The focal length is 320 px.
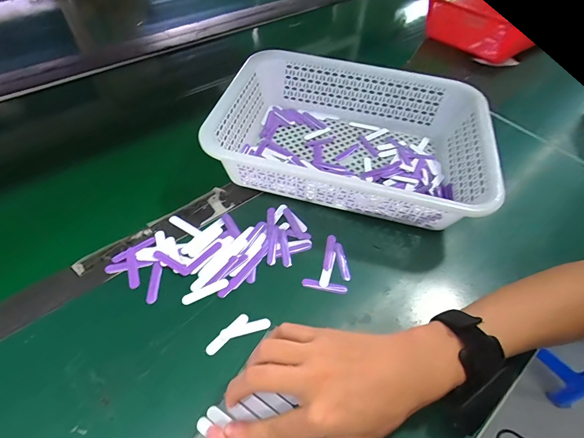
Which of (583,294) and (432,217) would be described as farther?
(432,217)

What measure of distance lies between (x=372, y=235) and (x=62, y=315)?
0.361 metres

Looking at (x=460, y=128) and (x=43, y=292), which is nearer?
(x=43, y=292)

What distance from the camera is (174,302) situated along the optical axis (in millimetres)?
346

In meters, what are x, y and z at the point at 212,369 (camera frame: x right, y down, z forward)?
(-0.077, 0.145, 0.311)

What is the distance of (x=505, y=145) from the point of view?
0.657 m

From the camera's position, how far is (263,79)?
1.720ft

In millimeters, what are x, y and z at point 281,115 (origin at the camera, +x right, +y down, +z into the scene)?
(-19, -177, 552)

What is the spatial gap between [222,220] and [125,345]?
0.171 m

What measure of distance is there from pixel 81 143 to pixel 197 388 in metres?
1.167

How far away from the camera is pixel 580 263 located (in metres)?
0.336

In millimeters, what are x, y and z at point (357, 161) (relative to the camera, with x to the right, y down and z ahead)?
(101, -88, 497)

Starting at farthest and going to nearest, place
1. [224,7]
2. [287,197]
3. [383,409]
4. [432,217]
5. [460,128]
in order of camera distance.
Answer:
[224,7] > [460,128] > [287,197] > [432,217] > [383,409]

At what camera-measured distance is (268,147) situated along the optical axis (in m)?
0.498

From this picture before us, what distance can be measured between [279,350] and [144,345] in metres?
0.149

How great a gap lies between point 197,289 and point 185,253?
50 mm

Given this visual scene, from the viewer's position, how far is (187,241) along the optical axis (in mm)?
395

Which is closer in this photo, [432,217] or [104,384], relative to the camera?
[104,384]

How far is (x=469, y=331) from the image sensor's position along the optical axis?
0.261 meters

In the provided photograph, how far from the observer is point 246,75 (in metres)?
0.485

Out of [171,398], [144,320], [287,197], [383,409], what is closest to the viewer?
[383,409]

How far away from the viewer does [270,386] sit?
0.806ft

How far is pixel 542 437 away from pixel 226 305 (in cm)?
116.1
